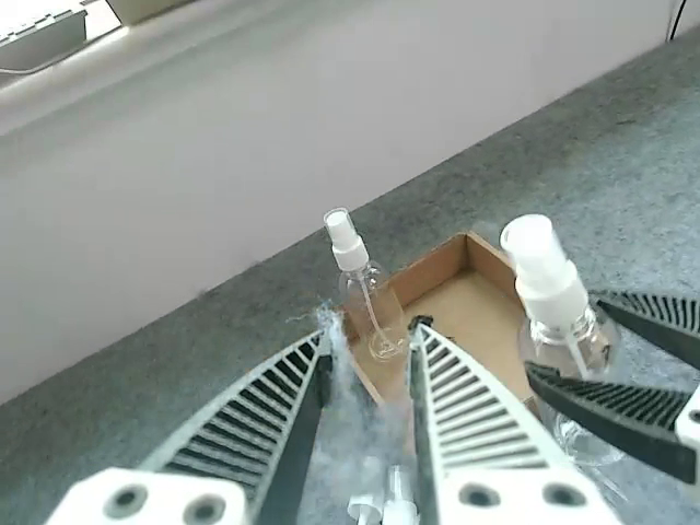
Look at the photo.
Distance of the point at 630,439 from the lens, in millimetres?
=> Looks like 165 millimetres.
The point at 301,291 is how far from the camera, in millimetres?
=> 510 millimetres, roughly.
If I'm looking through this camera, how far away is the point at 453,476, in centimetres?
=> The camera is 7.8 centimetres from the point at 453,476.
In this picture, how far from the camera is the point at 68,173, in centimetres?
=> Depth: 42.7 centimetres.
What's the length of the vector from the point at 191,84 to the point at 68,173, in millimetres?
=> Close to 131 millimetres.
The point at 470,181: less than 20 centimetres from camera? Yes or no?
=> No.
